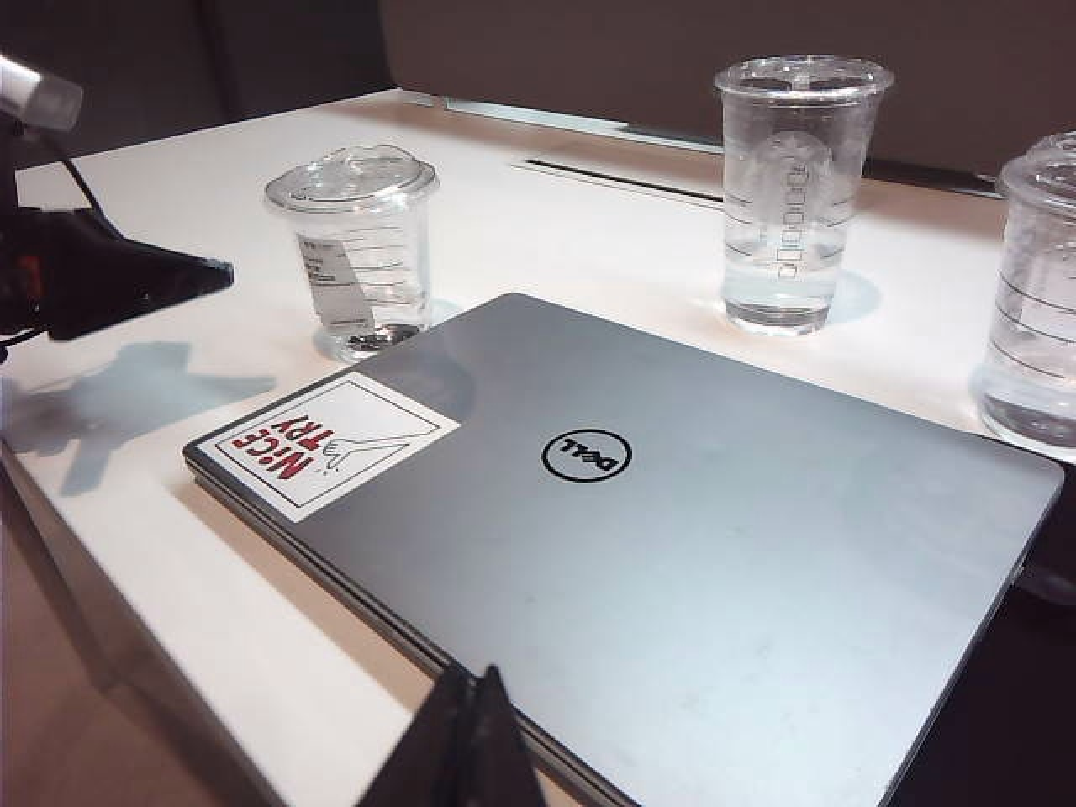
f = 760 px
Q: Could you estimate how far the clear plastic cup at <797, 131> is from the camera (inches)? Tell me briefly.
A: Maybe 15.9 inches.
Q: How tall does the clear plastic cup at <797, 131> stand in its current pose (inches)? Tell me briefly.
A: I'd say 5.8 inches.
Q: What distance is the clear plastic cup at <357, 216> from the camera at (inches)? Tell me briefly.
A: Around 16.4 inches.
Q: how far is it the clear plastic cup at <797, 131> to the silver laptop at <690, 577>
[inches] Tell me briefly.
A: About 10.0 inches, straight-line.
